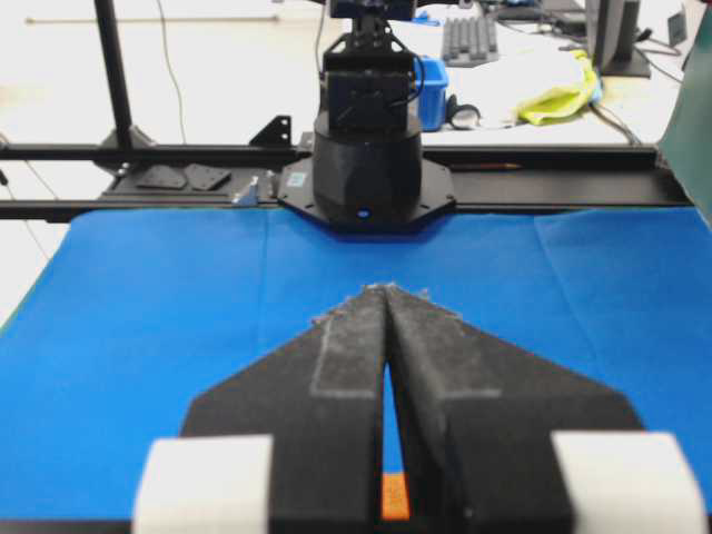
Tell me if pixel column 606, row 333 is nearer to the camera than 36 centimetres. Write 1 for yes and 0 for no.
0
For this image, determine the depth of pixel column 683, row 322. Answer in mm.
643
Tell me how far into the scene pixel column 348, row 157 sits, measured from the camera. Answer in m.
0.723
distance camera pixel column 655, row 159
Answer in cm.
91.0
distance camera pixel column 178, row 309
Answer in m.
0.658
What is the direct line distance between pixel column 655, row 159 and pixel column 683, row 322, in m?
0.338
